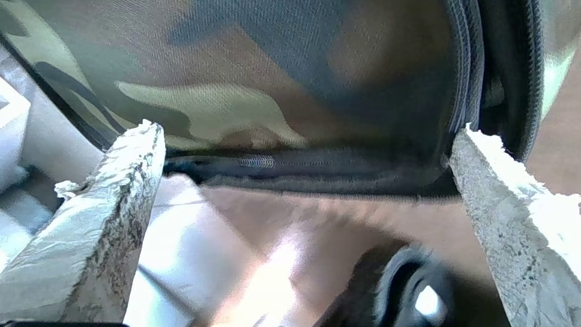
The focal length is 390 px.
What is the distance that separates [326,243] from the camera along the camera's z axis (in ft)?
2.135

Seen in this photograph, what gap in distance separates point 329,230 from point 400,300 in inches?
7.70

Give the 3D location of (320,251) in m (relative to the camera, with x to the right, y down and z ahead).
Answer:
(0.051, 0.157, 0.689)

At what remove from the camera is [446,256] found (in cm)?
48.6

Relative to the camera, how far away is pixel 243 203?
71.5 centimetres

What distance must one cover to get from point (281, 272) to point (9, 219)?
1.025 meters

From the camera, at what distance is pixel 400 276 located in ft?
1.497

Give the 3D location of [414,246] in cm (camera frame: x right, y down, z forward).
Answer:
(15.5, 10.5, 49.1)

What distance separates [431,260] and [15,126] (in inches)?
30.99

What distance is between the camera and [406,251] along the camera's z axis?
0.478 m

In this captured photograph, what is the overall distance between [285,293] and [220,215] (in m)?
0.286

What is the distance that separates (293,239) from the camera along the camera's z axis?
0.713m

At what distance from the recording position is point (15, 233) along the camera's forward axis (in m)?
1.276

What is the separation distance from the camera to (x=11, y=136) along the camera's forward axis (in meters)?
0.791
